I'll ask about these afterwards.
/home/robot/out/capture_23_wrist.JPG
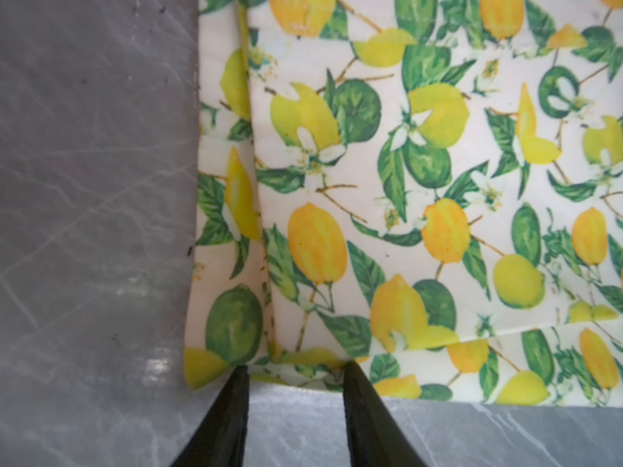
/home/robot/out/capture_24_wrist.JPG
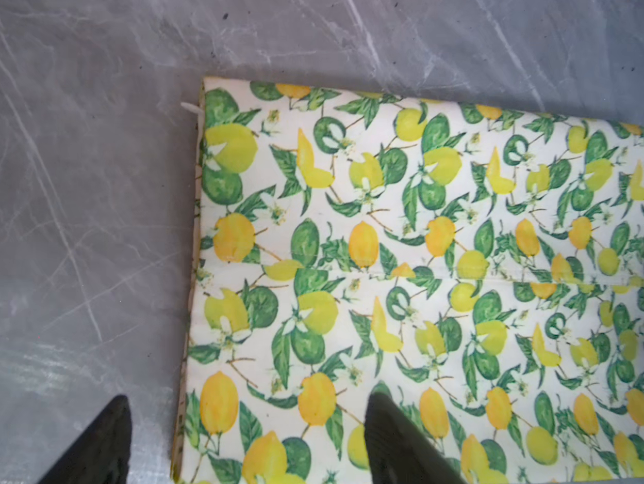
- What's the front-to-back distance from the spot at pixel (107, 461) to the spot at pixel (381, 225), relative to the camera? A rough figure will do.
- Around 6 inches deeper.
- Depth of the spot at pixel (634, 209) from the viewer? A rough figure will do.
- That's 12 inches.
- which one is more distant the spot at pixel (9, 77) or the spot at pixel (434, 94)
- That's the spot at pixel (434, 94).
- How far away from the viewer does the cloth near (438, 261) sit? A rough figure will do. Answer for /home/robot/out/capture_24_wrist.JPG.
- Estimated at 9 inches.
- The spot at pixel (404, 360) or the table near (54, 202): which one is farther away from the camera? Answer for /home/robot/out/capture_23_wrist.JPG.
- The spot at pixel (404, 360) is further.
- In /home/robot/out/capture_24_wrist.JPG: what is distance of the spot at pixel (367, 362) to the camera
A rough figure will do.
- It's about 8 inches away.
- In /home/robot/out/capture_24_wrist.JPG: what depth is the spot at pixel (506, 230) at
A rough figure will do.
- 10 inches from the camera.
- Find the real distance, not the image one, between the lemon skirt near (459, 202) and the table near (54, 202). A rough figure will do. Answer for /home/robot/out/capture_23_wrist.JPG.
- I get 6 inches.
